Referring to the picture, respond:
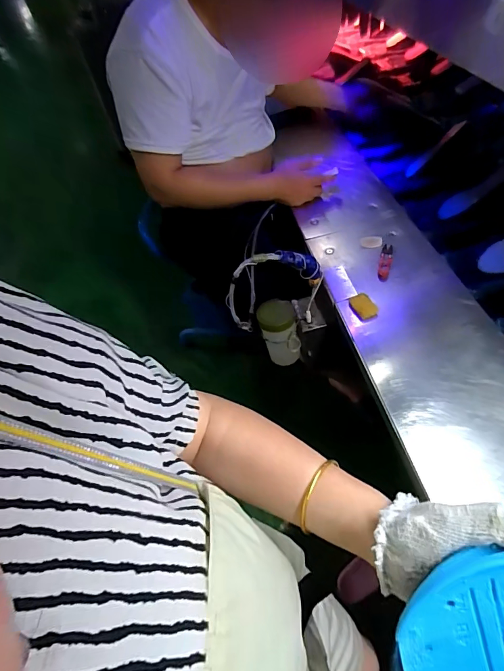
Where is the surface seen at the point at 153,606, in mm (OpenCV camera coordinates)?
(-39, 113, 185)

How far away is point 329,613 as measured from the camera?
0.597 m

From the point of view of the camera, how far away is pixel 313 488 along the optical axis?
0.329m

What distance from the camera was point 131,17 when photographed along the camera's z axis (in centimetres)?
69.0

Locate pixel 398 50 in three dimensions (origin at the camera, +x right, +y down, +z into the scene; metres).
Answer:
(0.669, -1.307, 1.602)

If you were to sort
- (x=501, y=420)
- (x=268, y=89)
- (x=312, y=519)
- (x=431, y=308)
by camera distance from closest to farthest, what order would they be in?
1. (x=312, y=519)
2. (x=501, y=420)
3. (x=431, y=308)
4. (x=268, y=89)

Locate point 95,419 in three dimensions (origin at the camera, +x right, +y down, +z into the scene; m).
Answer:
(-0.083, 0.044, 0.233)

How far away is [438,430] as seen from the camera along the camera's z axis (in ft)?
1.780

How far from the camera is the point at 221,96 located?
0.837 meters

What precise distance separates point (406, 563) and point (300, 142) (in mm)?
1243

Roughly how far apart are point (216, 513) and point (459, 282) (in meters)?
0.626

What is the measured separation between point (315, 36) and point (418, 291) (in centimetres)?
98.6

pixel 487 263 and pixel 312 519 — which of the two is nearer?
pixel 312 519

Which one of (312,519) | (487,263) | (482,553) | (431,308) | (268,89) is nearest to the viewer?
(482,553)

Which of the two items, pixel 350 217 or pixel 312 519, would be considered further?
pixel 350 217

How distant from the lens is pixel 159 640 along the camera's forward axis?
0.178 m

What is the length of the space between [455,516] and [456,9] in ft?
2.657

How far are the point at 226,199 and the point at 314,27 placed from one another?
2.271ft

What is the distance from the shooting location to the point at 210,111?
848 mm

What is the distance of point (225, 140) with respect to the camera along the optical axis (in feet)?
2.984

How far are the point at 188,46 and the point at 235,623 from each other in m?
0.928

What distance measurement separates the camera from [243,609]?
242mm

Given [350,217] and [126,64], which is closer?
[126,64]
